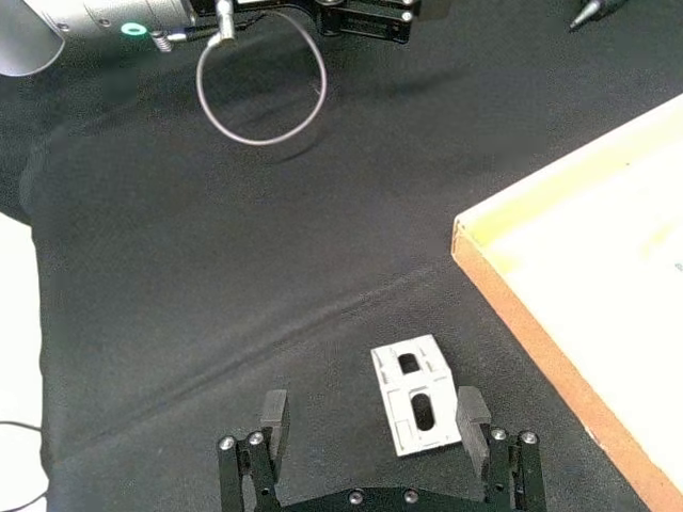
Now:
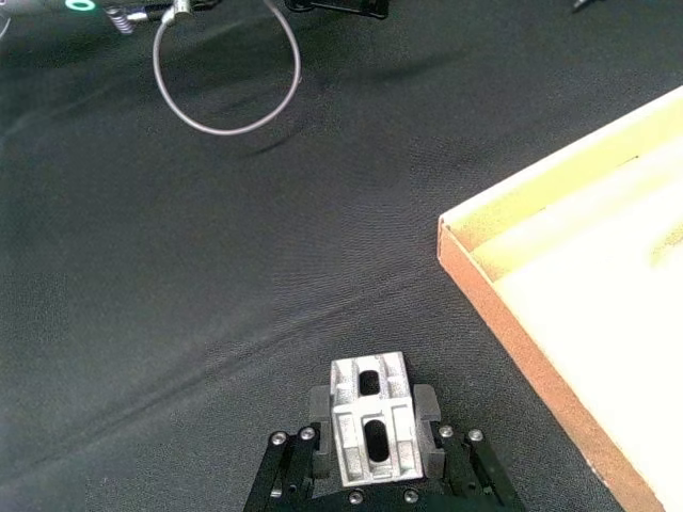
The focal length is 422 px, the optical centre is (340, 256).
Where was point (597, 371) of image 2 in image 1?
[593, 352]
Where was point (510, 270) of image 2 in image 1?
[517, 264]
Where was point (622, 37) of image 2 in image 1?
[614, 56]
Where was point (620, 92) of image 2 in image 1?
[612, 105]
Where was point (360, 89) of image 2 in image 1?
[376, 101]
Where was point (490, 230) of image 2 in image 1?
[498, 230]
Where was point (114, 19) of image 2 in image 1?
[156, 40]
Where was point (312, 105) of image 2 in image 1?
[332, 116]
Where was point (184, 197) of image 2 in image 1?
[217, 201]
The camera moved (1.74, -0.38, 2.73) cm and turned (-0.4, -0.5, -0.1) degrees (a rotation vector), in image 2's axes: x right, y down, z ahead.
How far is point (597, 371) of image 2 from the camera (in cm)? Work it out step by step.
Same point in image 1: (593, 352)
Lens distortion: small
Without the rotation = (593, 352) rotated by (0.4, 0.5, 0.1) degrees = (597, 350)
Shift in y = 350 - 371 = -21 px
Pixels from centre = 350 - 256 = 94 px
Depth = (focal length * move down - pixels from centre * move ahead) / shift = (422 * (-0.38) - 94 * 2.73) / (-21) = (-160.36 - 256.62) / (-21) = -416.98 / (-21) = 19.9 cm
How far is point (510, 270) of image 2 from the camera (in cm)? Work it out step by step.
Same point in image 1: (517, 264)
Lens distortion: small
Without the rotation = (517, 264) rotated by (0.4, 0.5, 0.1) degrees = (521, 261)
Shift in x = 521 - 510 = 11 px
Pixels from centre = 521 - 340 = 181 px
Depth = (focal length * move right - pixels from centre * move ahead) / shift = (422 * 1.74 - 181 * 2.73) / 11 = (734.28 - 494.13) / 11 = 240.15 / 11 = 21.8 cm
